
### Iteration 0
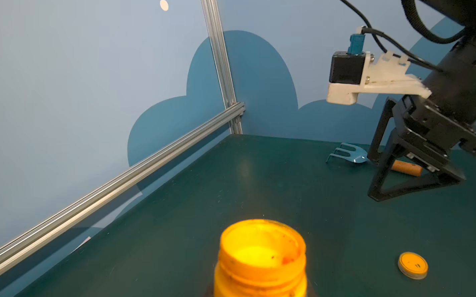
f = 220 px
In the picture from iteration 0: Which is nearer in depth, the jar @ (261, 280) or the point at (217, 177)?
the jar @ (261, 280)

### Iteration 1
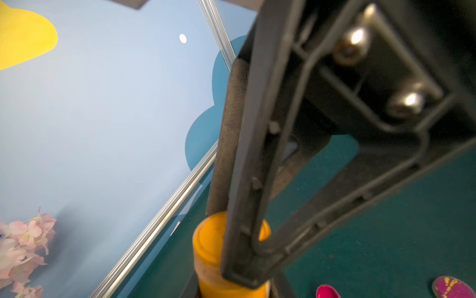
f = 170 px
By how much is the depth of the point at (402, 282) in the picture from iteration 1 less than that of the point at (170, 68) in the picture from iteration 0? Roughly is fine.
397 mm
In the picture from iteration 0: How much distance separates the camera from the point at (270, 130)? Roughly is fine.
779 mm

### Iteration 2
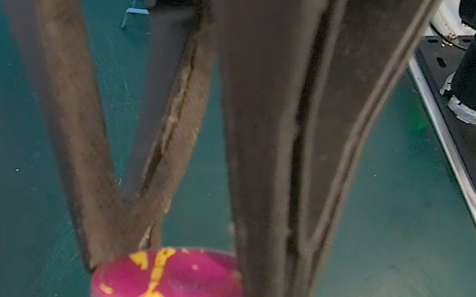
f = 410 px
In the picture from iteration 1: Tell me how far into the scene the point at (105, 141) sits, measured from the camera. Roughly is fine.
394 mm
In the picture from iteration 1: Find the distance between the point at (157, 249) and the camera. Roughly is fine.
461 mm

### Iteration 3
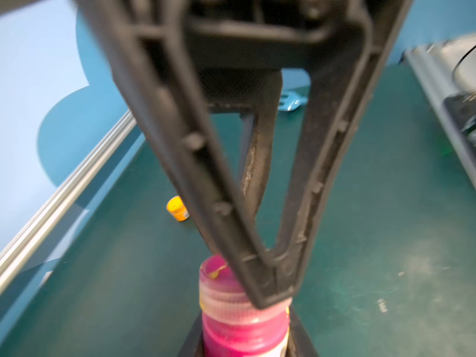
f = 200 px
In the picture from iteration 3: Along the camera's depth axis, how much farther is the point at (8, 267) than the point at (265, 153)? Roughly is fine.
240 mm
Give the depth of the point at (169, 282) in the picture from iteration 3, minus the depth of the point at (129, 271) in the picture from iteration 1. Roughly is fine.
-80 mm
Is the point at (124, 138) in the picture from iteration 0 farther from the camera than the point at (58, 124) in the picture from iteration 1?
yes
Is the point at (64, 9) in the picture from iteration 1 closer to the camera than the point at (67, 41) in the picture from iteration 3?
yes
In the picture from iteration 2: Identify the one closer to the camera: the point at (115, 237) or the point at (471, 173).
the point at (115, 237)
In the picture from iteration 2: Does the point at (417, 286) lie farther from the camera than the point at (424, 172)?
no
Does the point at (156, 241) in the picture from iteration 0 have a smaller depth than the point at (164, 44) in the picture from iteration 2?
no
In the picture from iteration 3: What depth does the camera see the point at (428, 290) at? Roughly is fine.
202 mm
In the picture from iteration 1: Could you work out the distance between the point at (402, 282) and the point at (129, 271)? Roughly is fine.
531 mm
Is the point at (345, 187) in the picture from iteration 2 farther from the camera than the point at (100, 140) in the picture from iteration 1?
no
